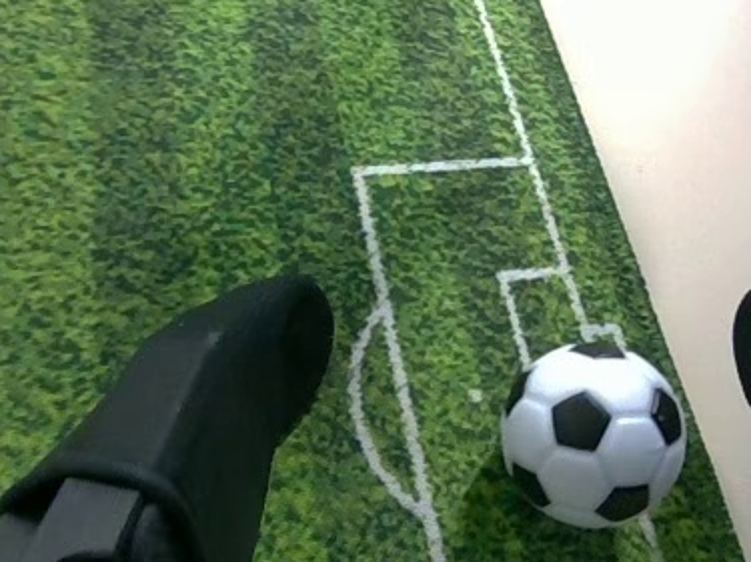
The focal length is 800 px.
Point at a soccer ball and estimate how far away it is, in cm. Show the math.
Location: (595, 431)
Edges: (551, 353), (633, 517)
Apparent size = sqrt((633 - 551)^2 + (517 - 353)^2) = 183 px
True size: about 2.1 cm
Distance = focal length * true size / apparent size = 800 * 2.1 / 183 = 9.2 cm
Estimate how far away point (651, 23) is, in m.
0.151
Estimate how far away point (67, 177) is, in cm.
11.1
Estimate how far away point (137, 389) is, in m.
0.075
